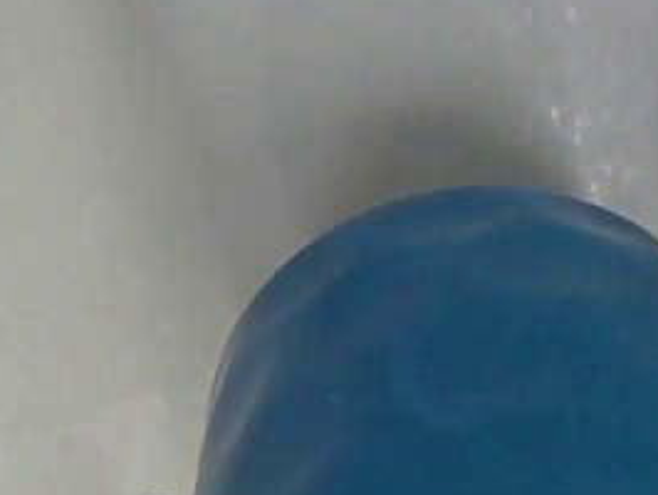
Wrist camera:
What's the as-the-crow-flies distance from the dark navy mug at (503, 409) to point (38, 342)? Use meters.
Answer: 0.122 m
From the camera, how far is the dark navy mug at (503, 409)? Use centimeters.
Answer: 9.0 cm
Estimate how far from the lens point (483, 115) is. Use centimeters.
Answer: 17.9 cm
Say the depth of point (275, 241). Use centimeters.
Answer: 18.4 cm
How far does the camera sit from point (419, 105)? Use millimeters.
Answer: 178 mm
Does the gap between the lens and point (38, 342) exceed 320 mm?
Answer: no
